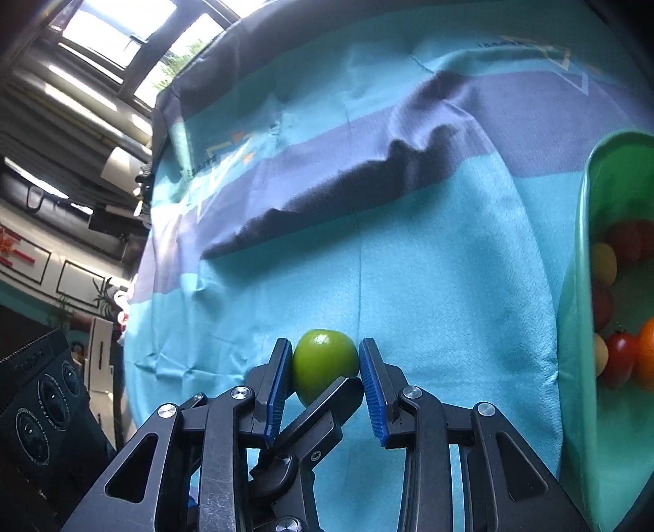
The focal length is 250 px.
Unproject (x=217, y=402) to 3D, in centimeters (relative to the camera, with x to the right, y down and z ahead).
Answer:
(-3.6, 4.0, 7.1)

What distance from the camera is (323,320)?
19.0 cm

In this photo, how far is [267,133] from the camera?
358mm

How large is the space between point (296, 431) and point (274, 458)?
0.014m

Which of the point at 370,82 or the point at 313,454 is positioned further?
the point at 370,82

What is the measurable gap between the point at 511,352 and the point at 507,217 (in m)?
0.071

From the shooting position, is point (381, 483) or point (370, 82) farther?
point (370, 82)

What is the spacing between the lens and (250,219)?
233mm

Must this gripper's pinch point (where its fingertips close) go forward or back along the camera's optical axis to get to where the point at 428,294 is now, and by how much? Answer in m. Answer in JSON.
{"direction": "forward", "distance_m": 0.024}

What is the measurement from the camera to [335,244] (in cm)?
20.8

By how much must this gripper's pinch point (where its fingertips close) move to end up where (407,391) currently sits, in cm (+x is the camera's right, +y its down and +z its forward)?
(2.7, 0.2, -5.1)

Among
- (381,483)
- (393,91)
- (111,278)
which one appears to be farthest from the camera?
(111,278)

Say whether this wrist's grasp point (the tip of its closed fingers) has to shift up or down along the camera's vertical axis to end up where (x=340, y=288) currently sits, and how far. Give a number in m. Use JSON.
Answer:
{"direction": "up", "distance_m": 0.031}

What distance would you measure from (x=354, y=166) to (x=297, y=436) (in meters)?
0.182

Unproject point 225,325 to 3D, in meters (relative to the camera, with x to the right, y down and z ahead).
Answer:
(-0.105, 0.046, 0.246)

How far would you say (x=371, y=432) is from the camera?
5.47 inches

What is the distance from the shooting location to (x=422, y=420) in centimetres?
6.4

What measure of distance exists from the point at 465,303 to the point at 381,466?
0.115 m

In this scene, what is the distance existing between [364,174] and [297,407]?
182mm

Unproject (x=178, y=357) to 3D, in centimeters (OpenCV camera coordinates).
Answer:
(-19.3, 10.0, 27.8)

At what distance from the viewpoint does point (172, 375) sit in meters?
0.270

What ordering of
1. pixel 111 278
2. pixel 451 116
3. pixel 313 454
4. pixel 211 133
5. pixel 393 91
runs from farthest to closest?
pixel 111 278 → pixel 211 133 → pixel 393 91 → pixel 451 116 → pixel 313 454

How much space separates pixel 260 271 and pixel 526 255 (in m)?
0.220

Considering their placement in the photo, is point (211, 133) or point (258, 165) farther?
point (211, 133)

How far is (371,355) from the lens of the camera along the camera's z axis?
10.4 centimetres

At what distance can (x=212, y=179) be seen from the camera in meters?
0.408

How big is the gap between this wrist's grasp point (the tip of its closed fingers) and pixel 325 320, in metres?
0.061
